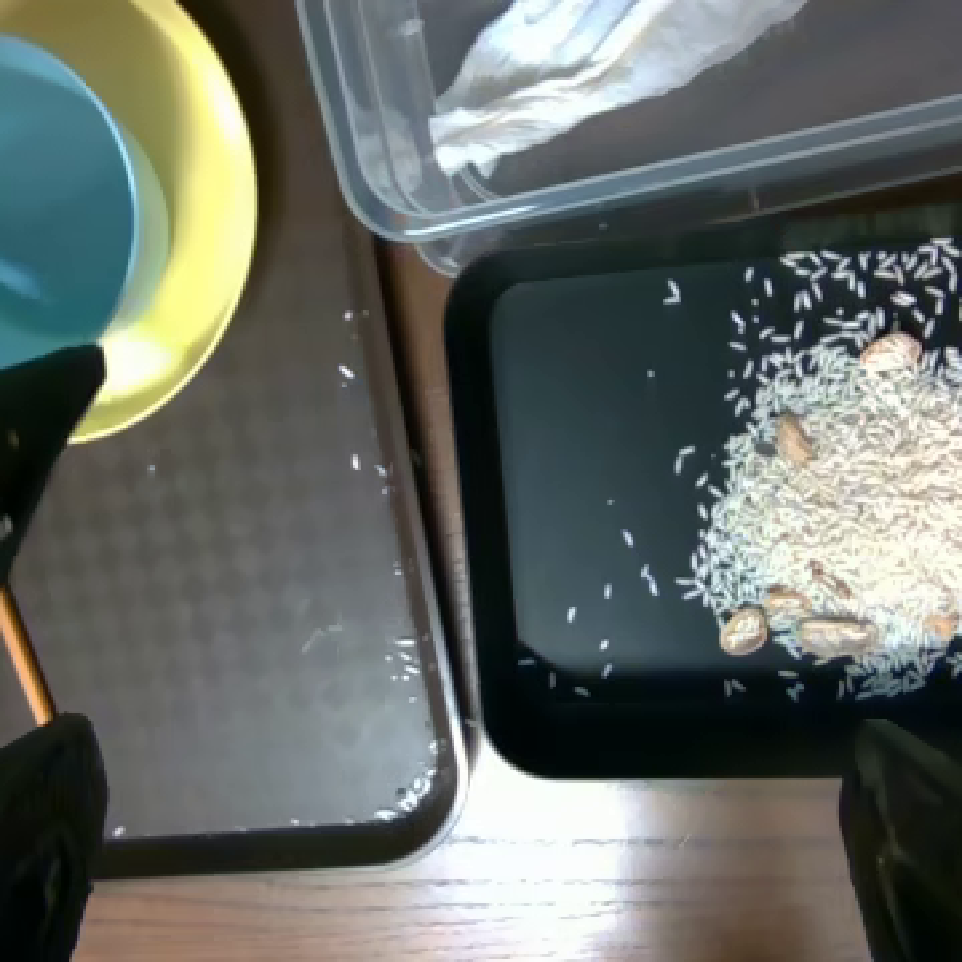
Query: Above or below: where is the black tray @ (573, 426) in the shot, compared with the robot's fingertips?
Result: above
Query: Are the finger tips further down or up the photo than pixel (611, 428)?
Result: down
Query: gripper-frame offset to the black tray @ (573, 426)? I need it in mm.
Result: 40 right, 47 down, 233 forward
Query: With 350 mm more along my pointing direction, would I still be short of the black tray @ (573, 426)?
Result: no
